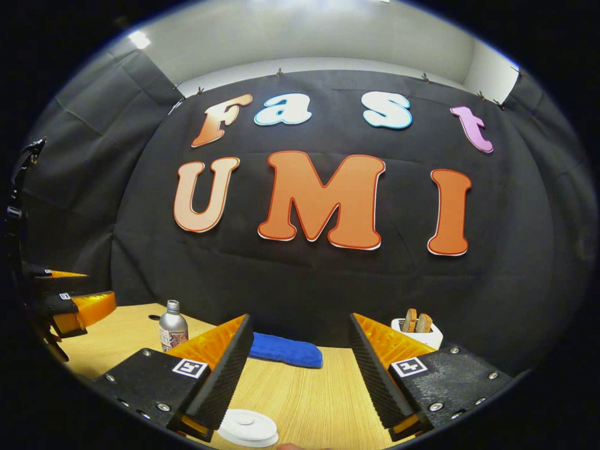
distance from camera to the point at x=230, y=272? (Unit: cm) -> 62.3cm
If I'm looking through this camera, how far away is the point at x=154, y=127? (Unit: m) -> 0.869m
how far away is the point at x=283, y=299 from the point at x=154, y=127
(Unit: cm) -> 133.2cm
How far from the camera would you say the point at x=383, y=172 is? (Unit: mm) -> 552mm
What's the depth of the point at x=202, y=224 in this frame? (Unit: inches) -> 26.2in
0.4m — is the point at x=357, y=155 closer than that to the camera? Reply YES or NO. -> NO
